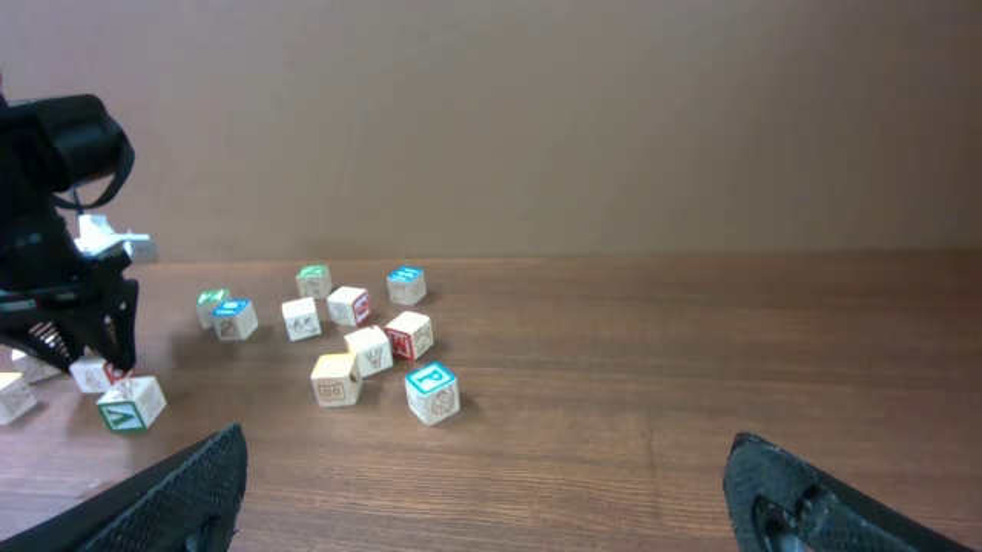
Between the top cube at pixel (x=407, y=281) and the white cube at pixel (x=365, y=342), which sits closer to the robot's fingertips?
white cube

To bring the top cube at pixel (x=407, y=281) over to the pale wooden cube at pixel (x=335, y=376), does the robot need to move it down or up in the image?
down

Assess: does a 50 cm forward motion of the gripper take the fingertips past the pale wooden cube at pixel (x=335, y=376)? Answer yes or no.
Yes

